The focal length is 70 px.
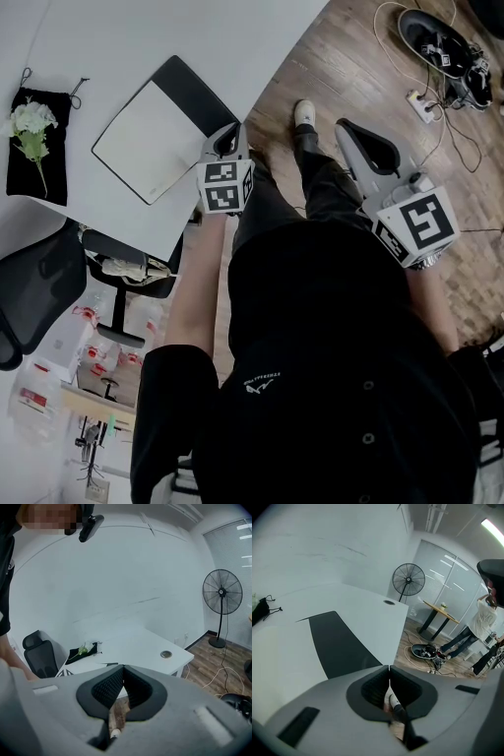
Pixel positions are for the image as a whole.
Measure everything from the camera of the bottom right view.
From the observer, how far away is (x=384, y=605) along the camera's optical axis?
33.7 cm

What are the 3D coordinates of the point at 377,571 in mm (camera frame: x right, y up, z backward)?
(-27, 872, -938)

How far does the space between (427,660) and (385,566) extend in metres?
1.80

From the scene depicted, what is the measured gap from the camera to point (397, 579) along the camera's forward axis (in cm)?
152.7

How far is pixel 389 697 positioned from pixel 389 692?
0.174 ft

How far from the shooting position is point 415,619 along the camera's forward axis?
226.8 centimetres

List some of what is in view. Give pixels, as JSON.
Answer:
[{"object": "ceiling strip light", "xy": [496, 535]}]

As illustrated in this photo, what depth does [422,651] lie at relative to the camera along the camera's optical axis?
1.11m

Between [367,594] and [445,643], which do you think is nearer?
[367,594]

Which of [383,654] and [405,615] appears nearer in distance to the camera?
[383,654]

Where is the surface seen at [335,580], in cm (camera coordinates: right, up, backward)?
(-35.1, 39.4, -49.9)

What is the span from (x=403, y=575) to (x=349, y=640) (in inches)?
77.05

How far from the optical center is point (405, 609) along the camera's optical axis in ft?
1.26

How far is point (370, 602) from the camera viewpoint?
334 mm

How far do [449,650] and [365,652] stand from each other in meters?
2.28

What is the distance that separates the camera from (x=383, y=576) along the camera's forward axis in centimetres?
117.4

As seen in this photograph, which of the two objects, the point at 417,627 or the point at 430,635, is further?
the point at 417,627

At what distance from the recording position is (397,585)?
1.62 m
